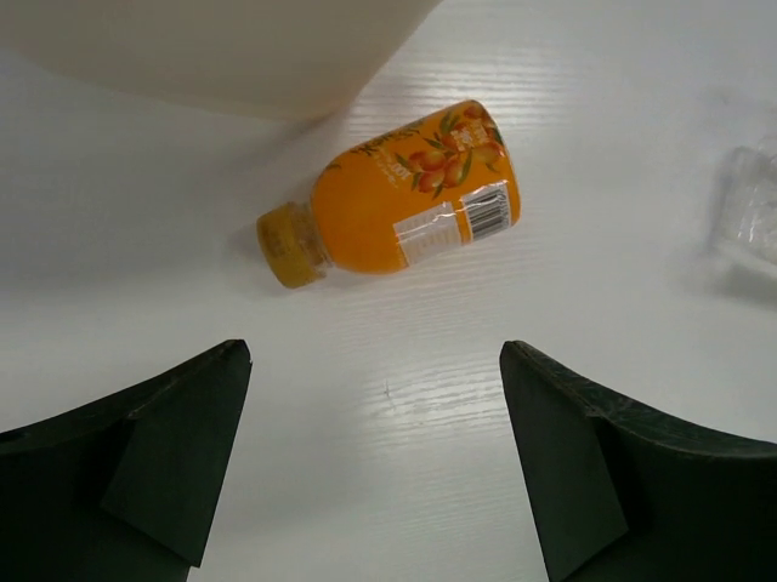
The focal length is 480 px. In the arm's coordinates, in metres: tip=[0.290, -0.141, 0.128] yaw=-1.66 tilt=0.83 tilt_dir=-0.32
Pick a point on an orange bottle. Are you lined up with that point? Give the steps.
Orange bottle: pixel (408, 200)
Going straight down, the gripper lands at: (333, 310)
Gap right in the image: about 0.025 m
Gap up in the image: about 0.051 m
Image right, in the arm's axes = (cos(yaw), sin(yaw)) = (cos(-1.66), sin(-1.66)) = (-0.089, -0.996)
Image up, in the arm's axes = (-sin(yaw), cos(yaw)) = (0.996, -0.089)
Move = gap right * image right + gap up * image up = 0.025 * (-0.089, -0.996) + 0.051 * (0.996, -0.089) = (0.049, -0.029) m
Target = tip + move = (0.290, -0.141) + (0.049, -0.029) = (0.339, -0.170) m
Distance to move = sqrt(0.049^2 + (-0.029)^2) = 0.057 m
Lined up (within 0.02 m)? 0.057 >= 0.02, so no
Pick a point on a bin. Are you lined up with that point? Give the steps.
Bin: pixel (219, 49)
Going straight down, the gripper lands at: (333, 310)
Gap right in the image: about -0.053 m
Gap up in the image: about 0.127 m
Image right, in the arm's axes = (cos(yaw), sin(yaw)) = (cos(-1.66), sin(-1.66)) = (-0.089, -0.996)
Image up, in the arm's axes = (-sin(yaw), cos(yaw)) = (0.996, -0.089)
Move = gap right * image right + gap up * image up = -0.053 * (-0.089, -0.996) + 0.127 * (0.996, -0.089) = (0.131, 0.041) m
Target = tip + move = (0.290, -0.141) + (0.131, 0.041) = (0.421, -0.100) m
Distance to move = sqrt(0.131^2 + 0.041^2) = 0.137 m
Lined up (within 0.02 m)? 0.137 >= 0.02, so no
